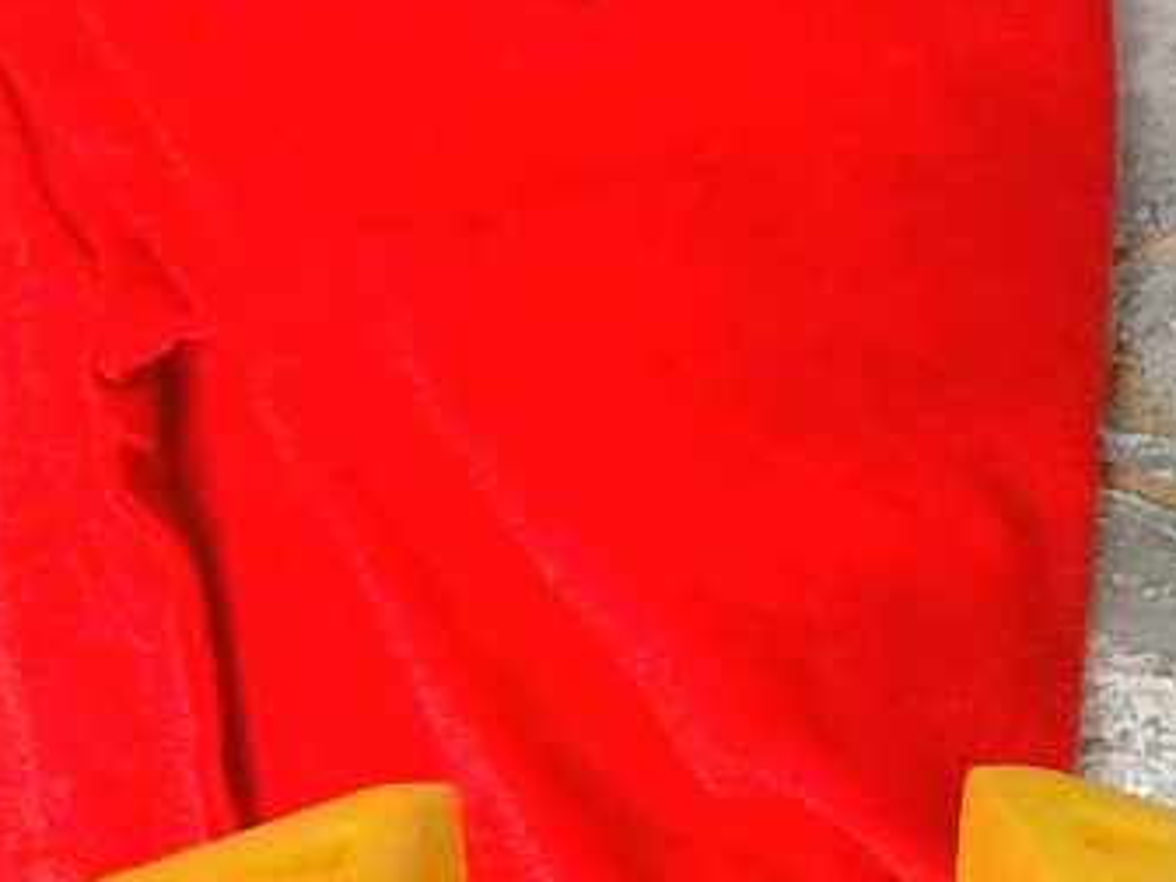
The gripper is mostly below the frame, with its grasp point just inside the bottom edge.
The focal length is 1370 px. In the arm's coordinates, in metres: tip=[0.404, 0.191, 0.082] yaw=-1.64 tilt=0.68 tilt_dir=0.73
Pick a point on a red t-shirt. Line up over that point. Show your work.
Red t-shirt: at (624, 183)
Going straight down, the gripper lands at: (983, 666)
Gap right in the image ~ -0.041 m
Gap up in the image ~ 0.053 m
Image right, in the arm's axes = (cos(yaw), sin(yaw)) = (cos(-1.64), sin(-1.64)) = (-0.069, -0.998)
Image up, in the arm's axes = (-sin(yaw), cos(yaw)) = (0.998, -0.069)
Move = gap right * image right + gap up * image up = -0.041 * (-0.069, -0.998) + 0.053 * (0.998, -0.069) = (0.056, 0.037) m
Target = tip + move = (0.404, 0.191) + (0.056, 0.037) = (0.460, 0.228) m
Distance to move = sqrt(0.056**2 + 0.037**2) = 0.067 m
Lined up already (within 0.02 m)? 0.067 >= 0.02, so no
